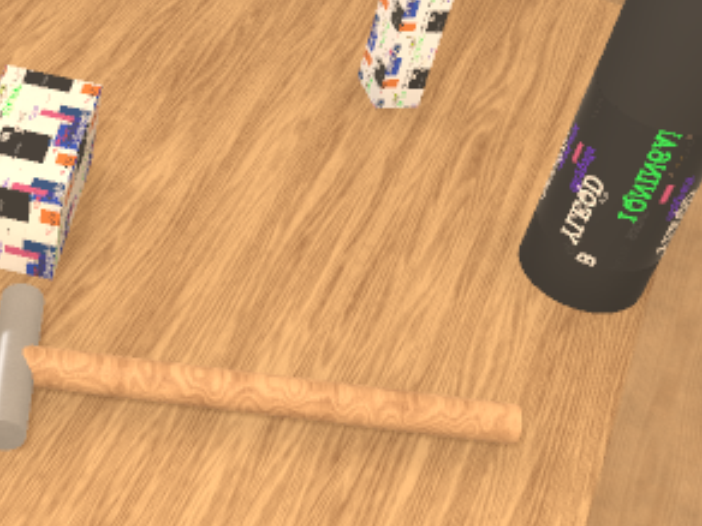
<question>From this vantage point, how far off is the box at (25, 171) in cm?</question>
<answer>Its depth is about 85.9 cm.</answer>
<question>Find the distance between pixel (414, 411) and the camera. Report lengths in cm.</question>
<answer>Maybe 85.5 cm.</answer>
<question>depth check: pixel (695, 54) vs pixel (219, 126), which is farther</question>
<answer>The farther one is pixel (219, 126).</answer>
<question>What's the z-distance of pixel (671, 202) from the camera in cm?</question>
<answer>Close to 93.1 cm.</answer>
